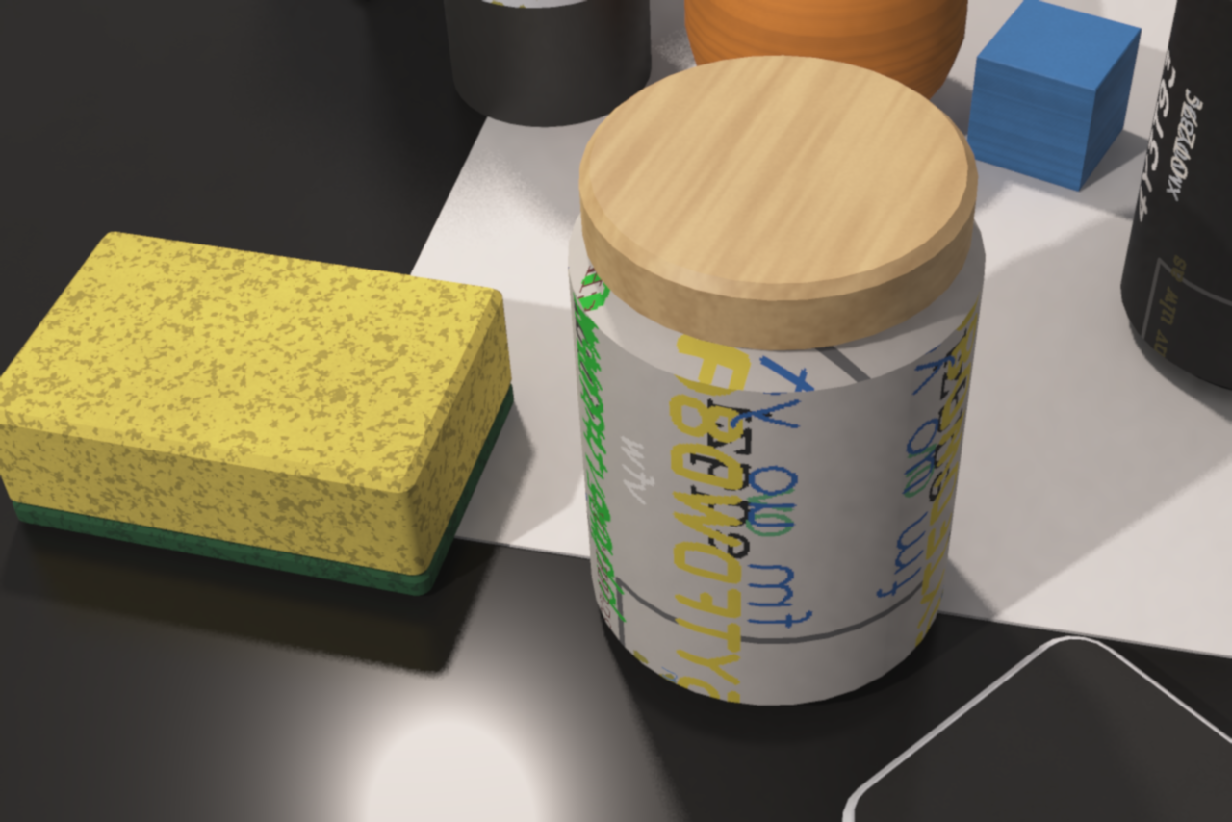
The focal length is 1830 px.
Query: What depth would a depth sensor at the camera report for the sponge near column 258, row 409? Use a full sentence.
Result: From where the picture was taken, the sponge near column 258, row 409 is about 40 cm away.
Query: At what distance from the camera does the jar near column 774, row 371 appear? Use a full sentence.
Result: The jar near column 774, row 371 has a depth from the camera of 31 cm.
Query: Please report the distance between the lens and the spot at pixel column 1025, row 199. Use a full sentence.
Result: From the lens, the spot at pixel column 1025, row 199 is about 50 cm away.
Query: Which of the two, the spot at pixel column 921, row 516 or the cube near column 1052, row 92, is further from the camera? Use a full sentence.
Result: Of the spot at pixel column 921, row 516 and the cube near column 1052, row 92, the one farther from the camera is the cube near column 1052, row 92.
